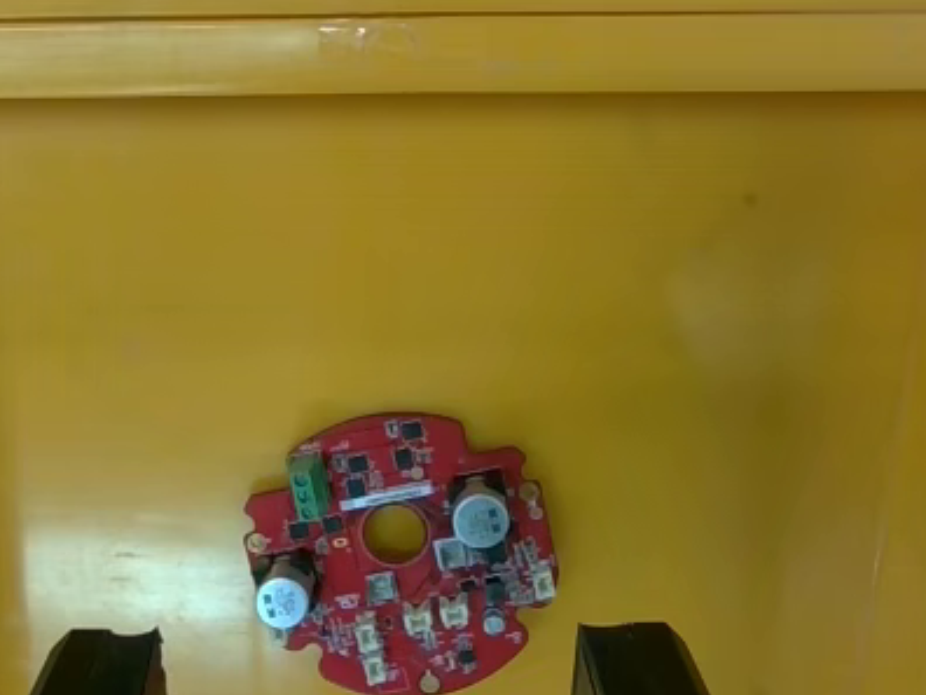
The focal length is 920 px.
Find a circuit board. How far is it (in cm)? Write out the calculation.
Position in the image: (326, 558)
Edges: (257, 587), (547, 523)
Apparent span = sqrt((547 - 257)**2 + (587 - 523)**2) = 297 px
Real span ~ 8.7 cm
Distance from the camera = focal length * real span / apparent span = 920 * 8.7 / 297 = 26.9 cm
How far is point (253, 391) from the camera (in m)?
0.27
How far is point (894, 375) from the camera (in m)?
0.27
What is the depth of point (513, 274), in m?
0.26
